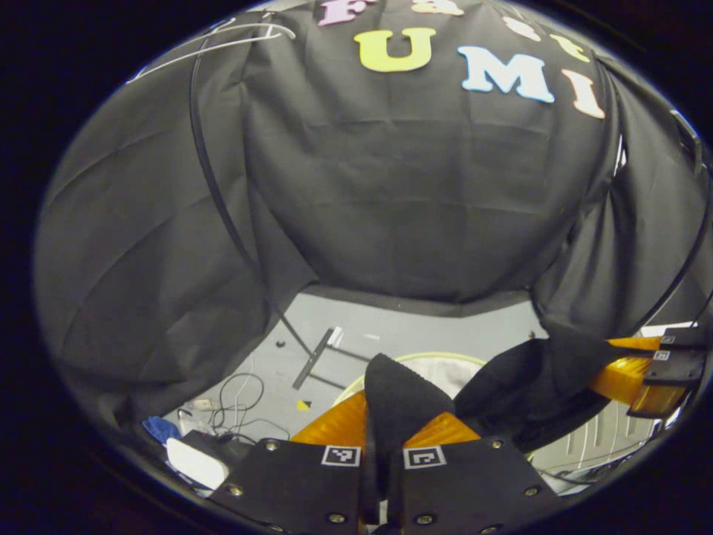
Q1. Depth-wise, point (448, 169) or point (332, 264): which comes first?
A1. point (448, 169)

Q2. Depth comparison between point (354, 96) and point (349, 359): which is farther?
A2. point (349, 359)

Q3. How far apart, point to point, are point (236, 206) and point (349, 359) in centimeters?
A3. around 85.4 cm

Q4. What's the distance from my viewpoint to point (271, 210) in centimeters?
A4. around 99.5 cm

